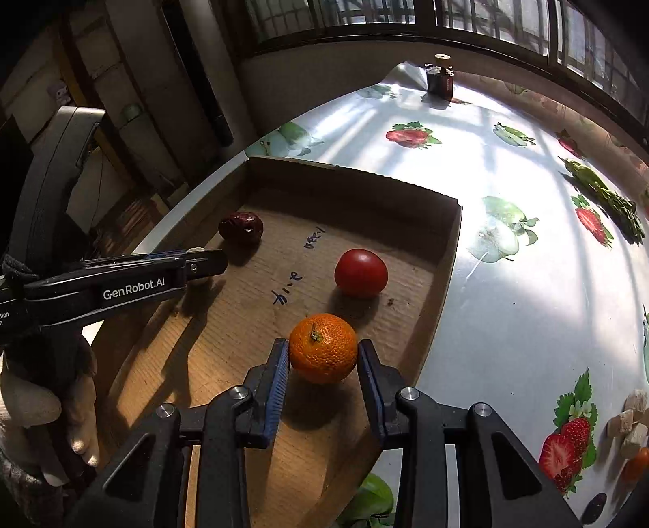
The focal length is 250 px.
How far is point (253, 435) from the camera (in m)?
0.064
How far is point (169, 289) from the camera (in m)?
0.098
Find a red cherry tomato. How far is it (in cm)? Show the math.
Location: (361, 272)
Edges: (336, 265), (386, 282)
Size in pixels = √((386 − 336)² + (282 − 265)²) = 53 px
Actual size ≈ 3.1 cm
Depth = focal length × actual size ÷ size in pixels = 250 × 3.1 ÷ 53 = 14.6 cm
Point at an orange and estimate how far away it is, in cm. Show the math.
Location: (323, 341)
Edges: (323, 313), (323, 383)
Size in pixels = 383 − 313 = 70 px
Actual size ≈ 3.4 cm
Depth = focal length × actual size ÷ size in pixels = 250 × 3.4 ÷ 70 = 12.1 cm
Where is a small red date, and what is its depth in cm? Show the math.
Location: (242, 228)
Edges: (239, 243), (242, 211)
Size in pixels = √((242 − 239)² + (243 − 211)²) = 32 px
Actual size ≈ 2.5 cm
Depth = focal length × actual size ÷ size in pixels = 250 × 2.5 ÷ 32 = 19.5 cm
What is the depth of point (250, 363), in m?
0.147
